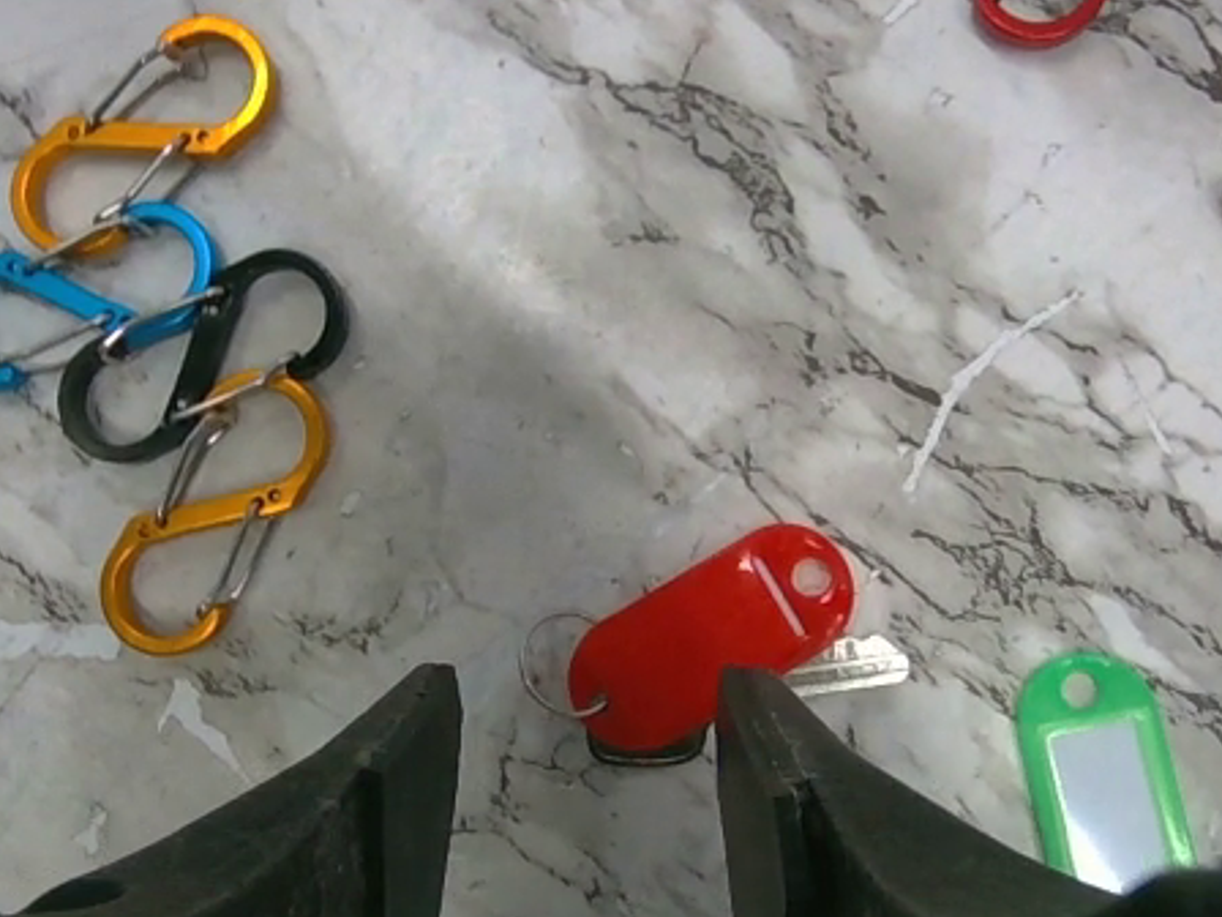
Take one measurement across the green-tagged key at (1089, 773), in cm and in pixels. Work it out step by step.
Real size ≈ 2.3 cm
Edge pixels: (1027, 789), (1171, 754)
Size in the image = sqrt((1171 - 1027)^2 + (789 - 754)^2) = 148 px
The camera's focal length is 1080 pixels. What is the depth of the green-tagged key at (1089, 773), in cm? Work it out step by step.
Depth = focal length * real size / size in the image = 1080 * 2.3 / 148 = 16.8 cm
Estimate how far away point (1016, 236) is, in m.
0.176
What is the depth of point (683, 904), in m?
0.172
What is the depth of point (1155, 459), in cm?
17.3
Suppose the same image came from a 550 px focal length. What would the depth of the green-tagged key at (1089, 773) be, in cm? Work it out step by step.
Depth = focal length * real size / size in the image = 550 * 2.3 / 148 = 8.5 cm
